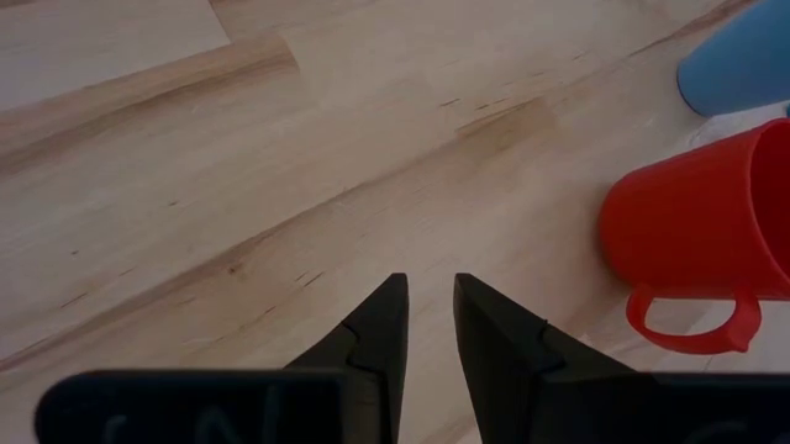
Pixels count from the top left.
Prompt: Cropping slivers off the image's upper edge, which object is lost sooner, the handle or the red cup seen at (695, 221)?
Response: the red cup

Prompt: Which side of the photo, bottom or top, should a crop start from so that the light blue cup seen at (733, 73) disappears before the red cup seen at (695, 221)?
Response: top

Prompt: Scrolling through this picture from its upper end, which of the handle or the light blue cup seen at (733, 73) do you come across first?
Response: the light blue cup

Prompt: If the camera rolled a half turn around its lens axis, which side of the image would the handle be on, right or left?
Response: left

Prompt: Suppose the handle and the light blue cup seen at (733, 73) traded spots. Would the handle then be farther from the camera than the light blue cup seen at (733, 73)?
Response: yes

Prompt: In a depth map where nearer surfaces are rendered brighter, which of the handle or the light blue cup seen at (733, 73) would appear darker?
Response: the light blue cup

